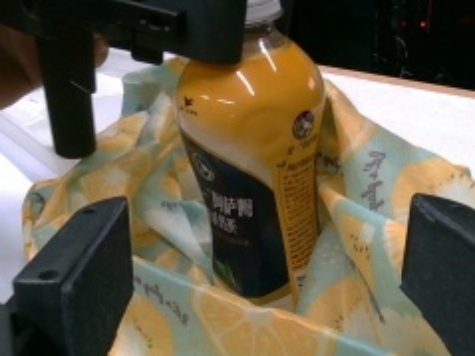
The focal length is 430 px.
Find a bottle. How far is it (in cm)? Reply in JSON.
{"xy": [257, 154], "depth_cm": 15.8}
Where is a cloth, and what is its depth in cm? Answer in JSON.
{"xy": [237, 349], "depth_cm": 16.1}
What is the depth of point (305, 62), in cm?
15.9
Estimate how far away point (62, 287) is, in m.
0.065
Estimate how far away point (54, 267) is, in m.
0.069
